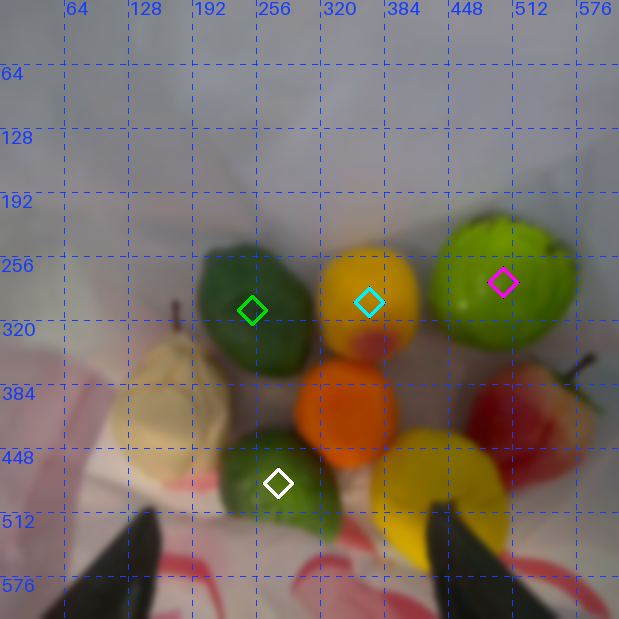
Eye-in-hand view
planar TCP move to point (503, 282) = Right 11.7 centimetres and up 2.2 centimetres.
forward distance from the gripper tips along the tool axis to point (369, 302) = 11.7 centimetres.
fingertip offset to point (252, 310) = Left 1.8 centimetres, up 0.2 centimetres and forward 12.2 centimetres.
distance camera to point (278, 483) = 19.2 centimetres.
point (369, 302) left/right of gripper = Right.
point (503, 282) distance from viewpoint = 18.6 centimetres.
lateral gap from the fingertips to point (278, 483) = Left 0.4 centimetres.
